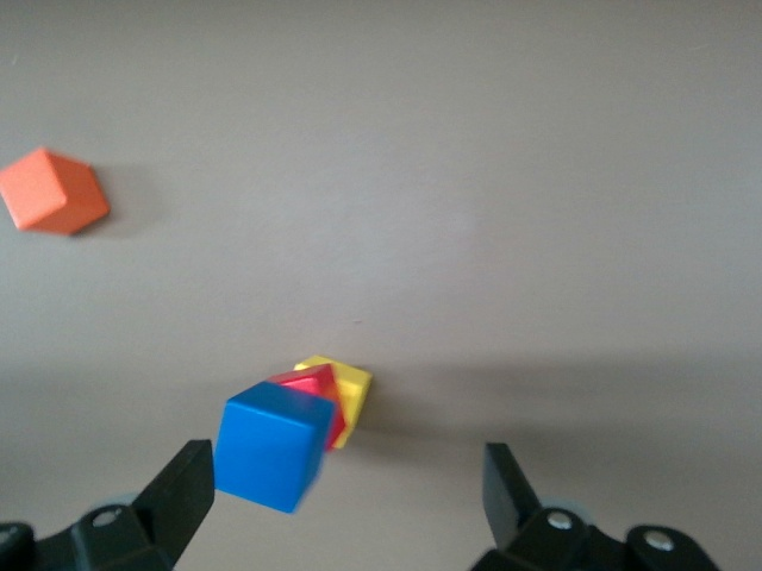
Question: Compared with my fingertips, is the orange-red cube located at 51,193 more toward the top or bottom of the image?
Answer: top

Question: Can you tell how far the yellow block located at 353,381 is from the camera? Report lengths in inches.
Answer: 14.2

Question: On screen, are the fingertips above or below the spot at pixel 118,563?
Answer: above

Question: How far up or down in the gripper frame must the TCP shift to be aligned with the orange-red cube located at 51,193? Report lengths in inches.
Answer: 4.4 up

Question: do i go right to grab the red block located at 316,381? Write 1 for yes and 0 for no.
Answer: 0

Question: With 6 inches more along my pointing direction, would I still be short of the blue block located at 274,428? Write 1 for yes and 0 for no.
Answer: 0

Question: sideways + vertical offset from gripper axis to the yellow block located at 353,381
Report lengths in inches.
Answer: 0.5 to the left; 1.4 down

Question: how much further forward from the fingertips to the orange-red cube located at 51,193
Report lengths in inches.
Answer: 8.5

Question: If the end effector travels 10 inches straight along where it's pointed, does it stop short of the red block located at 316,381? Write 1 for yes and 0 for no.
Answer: 0

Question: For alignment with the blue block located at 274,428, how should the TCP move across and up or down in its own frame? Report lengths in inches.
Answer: 1.8 to the left; 0.8 down

